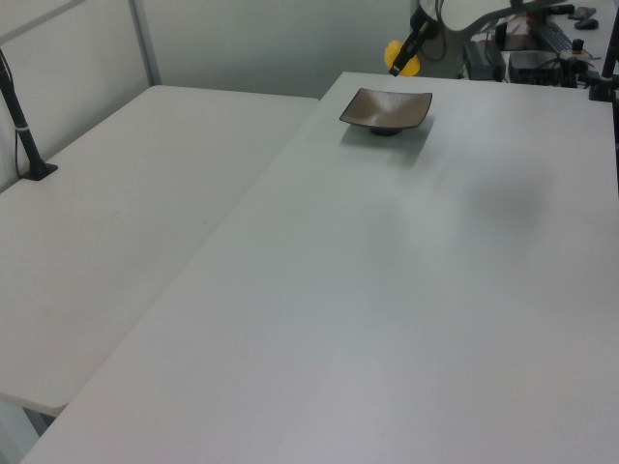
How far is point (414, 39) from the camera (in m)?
1.29
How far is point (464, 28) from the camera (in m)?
1.09
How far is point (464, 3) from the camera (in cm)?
107.0
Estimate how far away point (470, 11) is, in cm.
106.9
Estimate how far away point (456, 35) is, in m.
1.12
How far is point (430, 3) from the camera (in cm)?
121.5
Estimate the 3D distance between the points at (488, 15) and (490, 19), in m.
0.008
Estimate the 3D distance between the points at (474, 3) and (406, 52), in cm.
24.5
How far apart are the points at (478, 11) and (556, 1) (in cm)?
13.5
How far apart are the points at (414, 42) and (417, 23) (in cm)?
4.1
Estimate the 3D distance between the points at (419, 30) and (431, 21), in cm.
3.5
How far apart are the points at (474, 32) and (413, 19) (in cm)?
21.9
